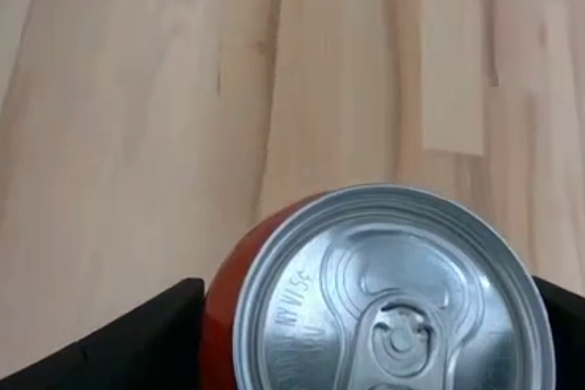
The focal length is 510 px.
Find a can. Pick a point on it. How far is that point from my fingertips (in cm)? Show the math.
Where the fingertips would meet: pixel (368, 296), depth ≈ 10.9 cm
Can: pixel (379, 376), depth ≈ 7.9 cm
Ahead = object depth - fingertip depth = 7.9 - 10.9 = -3.0 cm
Right of the fingertips ≈ -0.1 cm
Down from the fingertips ≈ 0.8 cm
Distance = √(ahead² + right² + down²) = √((-3.0)² + (-0.1)² + 0.8²) = 3.1 cm
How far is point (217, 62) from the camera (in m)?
0.30
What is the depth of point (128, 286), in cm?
25.1
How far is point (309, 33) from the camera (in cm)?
31.5
